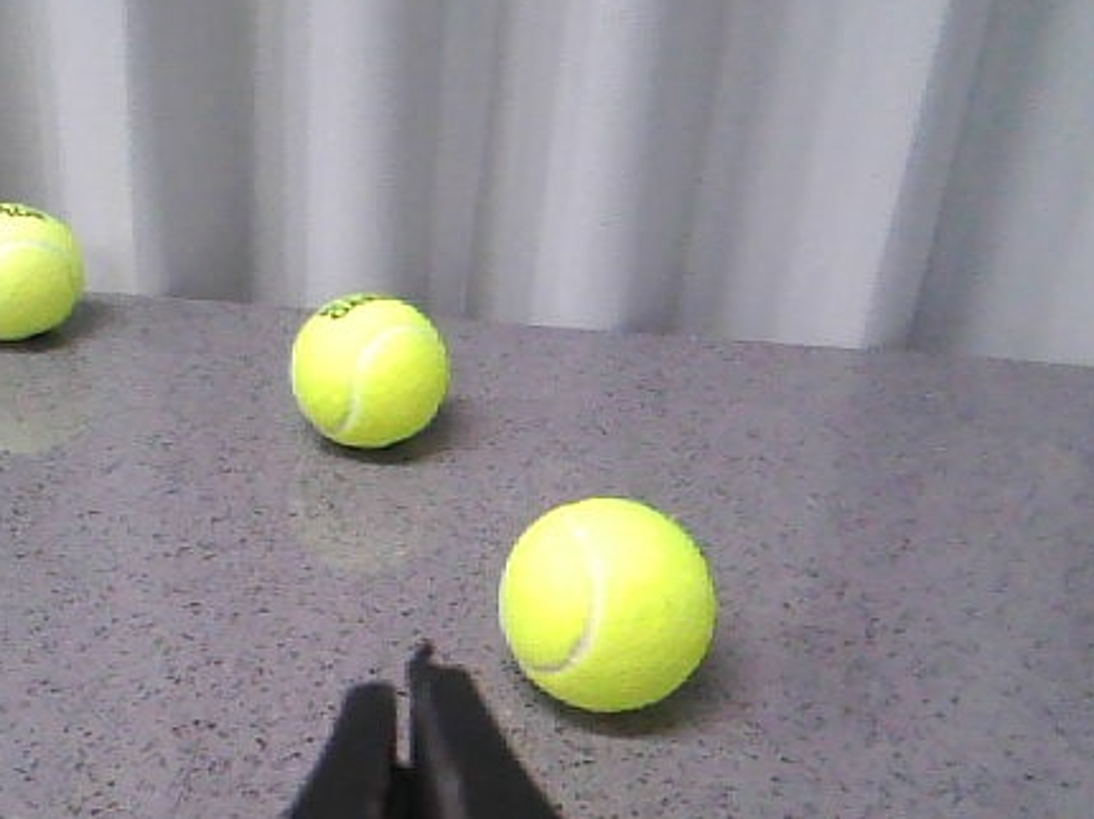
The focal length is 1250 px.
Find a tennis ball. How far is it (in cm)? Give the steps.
Position in the image: (609, 606)
Edges: (499, 605), (716, 605)
Span in pixels = 716 - 499 = 217 px
Actual span ≈ 6.6 cm
Distance from the camera = focal length · actual span / span in pixels = 1250 · 6.6 / 217 = 38.0 cm
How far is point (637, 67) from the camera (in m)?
0.619
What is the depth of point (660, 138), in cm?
64.3
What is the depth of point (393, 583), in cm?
45.7
